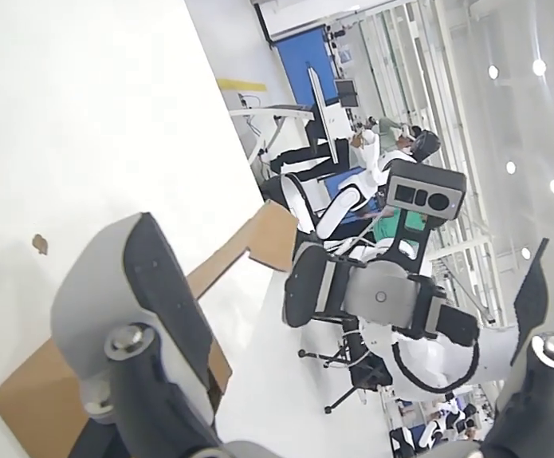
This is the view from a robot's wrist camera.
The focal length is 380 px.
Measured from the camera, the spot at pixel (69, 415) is 206mm away.
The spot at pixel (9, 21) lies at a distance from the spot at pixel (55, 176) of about 120mm.
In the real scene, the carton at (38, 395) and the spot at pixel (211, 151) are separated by 475mm, point to point.
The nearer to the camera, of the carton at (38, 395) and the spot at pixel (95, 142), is the carton at (38, 395).
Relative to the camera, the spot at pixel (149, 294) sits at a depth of 90mm.
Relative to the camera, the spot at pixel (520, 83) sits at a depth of 5156mm.
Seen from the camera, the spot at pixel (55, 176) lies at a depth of 304mm.
